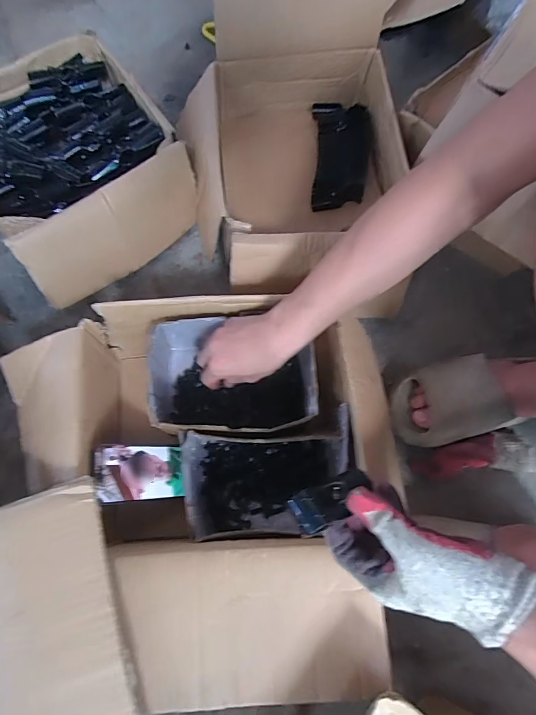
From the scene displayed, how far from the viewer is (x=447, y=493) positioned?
55.7 cm

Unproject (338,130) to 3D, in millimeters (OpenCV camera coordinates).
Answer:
(114, -381, 694)

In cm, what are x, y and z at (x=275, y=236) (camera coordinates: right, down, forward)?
(0.6, -16.0, 53.4)

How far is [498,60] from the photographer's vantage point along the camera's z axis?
54.6cm

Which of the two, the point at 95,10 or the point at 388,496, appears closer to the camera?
the point at 388,496

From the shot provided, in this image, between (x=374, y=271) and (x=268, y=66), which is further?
(x=268, y=66)

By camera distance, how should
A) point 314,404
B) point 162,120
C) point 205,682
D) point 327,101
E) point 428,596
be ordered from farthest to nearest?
point 327,101, point 162,120, point 314,404, point 205,682, point 428,596

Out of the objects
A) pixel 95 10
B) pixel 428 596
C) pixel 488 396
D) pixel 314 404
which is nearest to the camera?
pixel 428 596

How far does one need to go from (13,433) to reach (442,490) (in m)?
0.623

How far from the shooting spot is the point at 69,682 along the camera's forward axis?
1.011ft

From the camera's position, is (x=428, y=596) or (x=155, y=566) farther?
(x=155, y=566)

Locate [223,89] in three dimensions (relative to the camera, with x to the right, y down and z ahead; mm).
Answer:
(-82, -457, 686)

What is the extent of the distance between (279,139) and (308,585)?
70.6cm

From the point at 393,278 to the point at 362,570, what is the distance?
0.281 meters

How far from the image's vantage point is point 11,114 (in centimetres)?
63.7

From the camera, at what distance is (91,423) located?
439 mm

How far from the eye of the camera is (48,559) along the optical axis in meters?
0.341

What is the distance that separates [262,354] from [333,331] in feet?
0.313

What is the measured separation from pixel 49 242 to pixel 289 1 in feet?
1.705

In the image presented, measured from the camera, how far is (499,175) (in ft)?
1.155

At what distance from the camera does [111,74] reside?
27.91 inches

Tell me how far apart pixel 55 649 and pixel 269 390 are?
1.223ft

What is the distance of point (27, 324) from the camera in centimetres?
60.7
